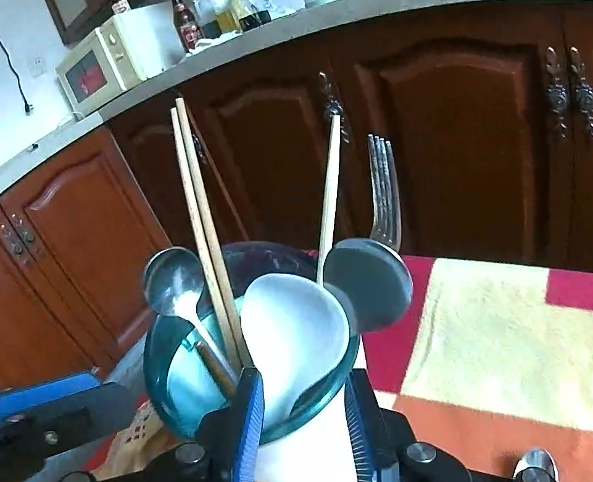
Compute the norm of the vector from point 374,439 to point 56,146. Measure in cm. 117.0 cm
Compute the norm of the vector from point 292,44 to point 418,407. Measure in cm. 62.9 cm
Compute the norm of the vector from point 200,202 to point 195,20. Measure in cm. 109.5 cm
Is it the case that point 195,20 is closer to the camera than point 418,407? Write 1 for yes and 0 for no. 0
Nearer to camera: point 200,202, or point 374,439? point 374,439
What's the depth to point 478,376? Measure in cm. 23.8 cm
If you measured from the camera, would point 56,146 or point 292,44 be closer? point 292,44
